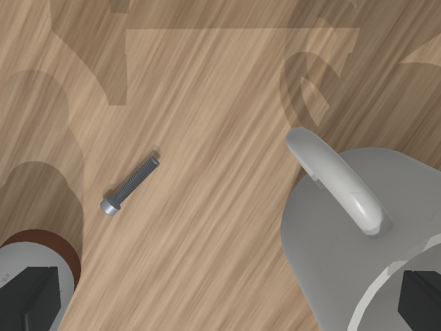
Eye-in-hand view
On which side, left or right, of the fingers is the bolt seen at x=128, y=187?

left

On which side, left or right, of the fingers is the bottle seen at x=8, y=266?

left

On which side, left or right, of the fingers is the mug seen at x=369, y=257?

right

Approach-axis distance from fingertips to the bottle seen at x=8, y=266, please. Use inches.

2.3 in

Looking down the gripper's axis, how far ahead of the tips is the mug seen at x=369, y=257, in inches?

0.8 in

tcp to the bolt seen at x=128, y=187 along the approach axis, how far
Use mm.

92 mm

